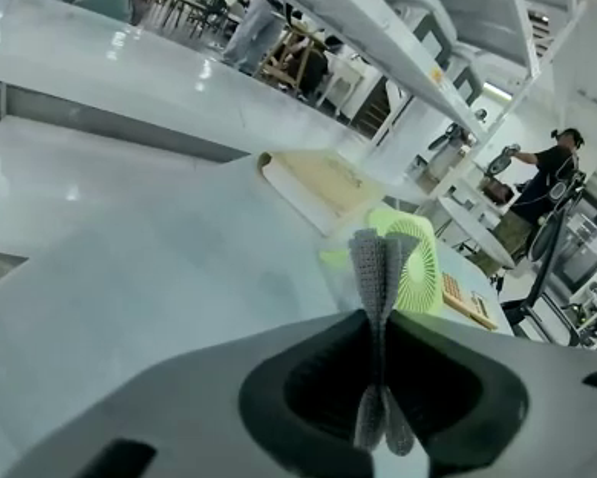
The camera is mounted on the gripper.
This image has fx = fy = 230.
### So how far away from us is the point at (250, 244) in this picture? Roughly is fine.
27 centimeters

### Is distance camera to the point at (539, 325) smaller than 30 centimeters? Yes or no?
no

### What distance is the point at (270, 9) from the camera at? Roughly is fine.
158 centimeters

